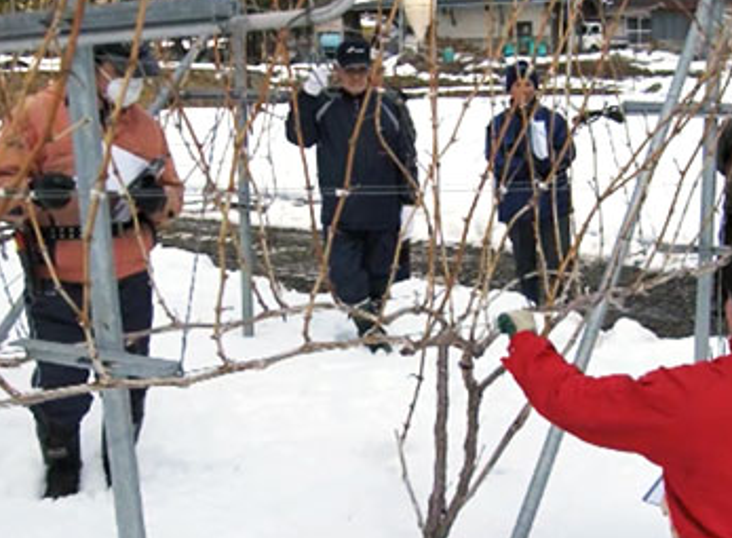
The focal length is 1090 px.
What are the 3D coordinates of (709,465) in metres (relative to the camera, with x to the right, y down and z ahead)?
(0.79, 0.45, 2.48)

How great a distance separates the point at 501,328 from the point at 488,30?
717 mm

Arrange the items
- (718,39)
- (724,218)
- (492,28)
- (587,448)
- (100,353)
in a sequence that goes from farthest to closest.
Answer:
1. (724,218)
2. (587,448)
3. (718,39)
4. (492,28)
5. (100,353)

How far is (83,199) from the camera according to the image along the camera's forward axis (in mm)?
2046

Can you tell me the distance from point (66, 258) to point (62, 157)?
34 cm

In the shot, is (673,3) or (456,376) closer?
(673,3)

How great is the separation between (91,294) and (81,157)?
0.82ft

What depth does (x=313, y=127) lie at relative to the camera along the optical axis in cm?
577

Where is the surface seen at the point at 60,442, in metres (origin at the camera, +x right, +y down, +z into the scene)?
(-1.07, 0.61, 3.83)

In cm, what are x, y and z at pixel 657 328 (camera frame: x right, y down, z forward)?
(180, 36, 670)

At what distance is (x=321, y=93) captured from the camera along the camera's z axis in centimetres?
566

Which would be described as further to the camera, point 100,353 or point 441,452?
point 441,452

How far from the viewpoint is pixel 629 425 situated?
247 centimetres

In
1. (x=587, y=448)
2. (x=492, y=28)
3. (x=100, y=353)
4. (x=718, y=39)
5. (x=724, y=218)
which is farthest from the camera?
(x=724, y=218)

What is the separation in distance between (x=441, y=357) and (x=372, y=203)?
2995 millimetres

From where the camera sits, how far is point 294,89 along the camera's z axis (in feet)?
7.95

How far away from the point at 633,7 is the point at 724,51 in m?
1.34

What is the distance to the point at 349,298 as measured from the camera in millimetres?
5891

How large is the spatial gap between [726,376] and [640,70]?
295 cm

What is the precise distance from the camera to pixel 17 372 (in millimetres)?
5194

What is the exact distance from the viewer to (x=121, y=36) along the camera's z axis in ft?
5.93

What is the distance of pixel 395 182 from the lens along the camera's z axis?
5862mm

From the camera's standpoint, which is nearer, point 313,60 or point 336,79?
point 313,60
